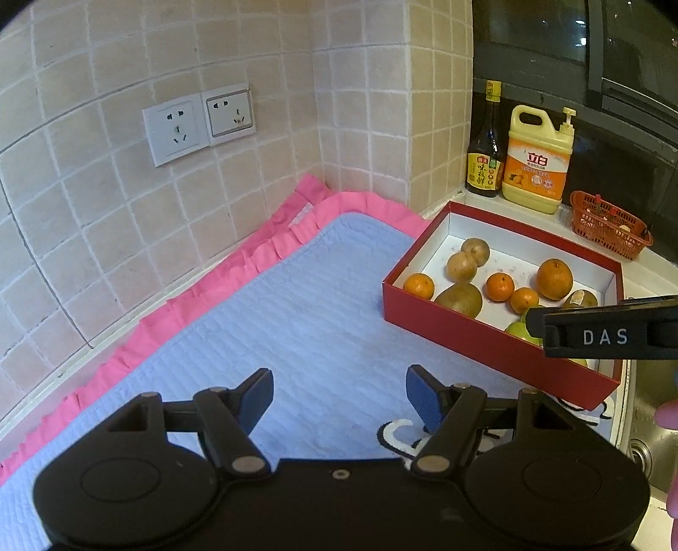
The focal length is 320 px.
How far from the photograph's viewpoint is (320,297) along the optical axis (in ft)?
1.454

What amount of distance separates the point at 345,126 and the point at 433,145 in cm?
16.0

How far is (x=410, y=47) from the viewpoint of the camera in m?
0.351

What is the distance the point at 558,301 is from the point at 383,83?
42.2cm

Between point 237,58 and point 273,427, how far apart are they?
49.4cm

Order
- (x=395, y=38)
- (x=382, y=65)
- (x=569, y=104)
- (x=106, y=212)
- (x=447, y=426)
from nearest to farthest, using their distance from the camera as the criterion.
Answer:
(x=447, y=426) → (x=106, y=212) → (x=395, y=38) → (x=382, y=65) → (x=569, y=104)

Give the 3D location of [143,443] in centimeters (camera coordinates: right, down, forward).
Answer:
(-4.7, 3.6, 5.8)

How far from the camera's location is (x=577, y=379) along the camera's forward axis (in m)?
0.254

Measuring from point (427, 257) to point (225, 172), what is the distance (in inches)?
13.30

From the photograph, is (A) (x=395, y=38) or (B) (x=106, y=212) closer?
(B) (x=106, y=212)

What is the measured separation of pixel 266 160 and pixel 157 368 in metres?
0.366

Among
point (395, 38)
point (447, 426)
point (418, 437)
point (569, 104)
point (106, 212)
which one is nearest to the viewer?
point (447, 426)

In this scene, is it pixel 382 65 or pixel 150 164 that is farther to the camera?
pixel 382 65

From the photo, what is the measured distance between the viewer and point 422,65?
0.388 metres

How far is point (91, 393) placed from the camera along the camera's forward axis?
31.3 cm

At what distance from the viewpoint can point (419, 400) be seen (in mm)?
118

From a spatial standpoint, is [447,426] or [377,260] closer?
[447,426]

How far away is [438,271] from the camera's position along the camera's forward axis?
1.513ft

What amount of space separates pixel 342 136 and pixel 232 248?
27.9 centimetres

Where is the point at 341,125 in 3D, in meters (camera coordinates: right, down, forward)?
(-0.002, -0.295, 0.511)

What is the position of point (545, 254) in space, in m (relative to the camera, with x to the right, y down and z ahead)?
(0.319, -0.056, 0.423)

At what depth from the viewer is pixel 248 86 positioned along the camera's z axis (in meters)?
0.395

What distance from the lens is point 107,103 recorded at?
0.252 meters
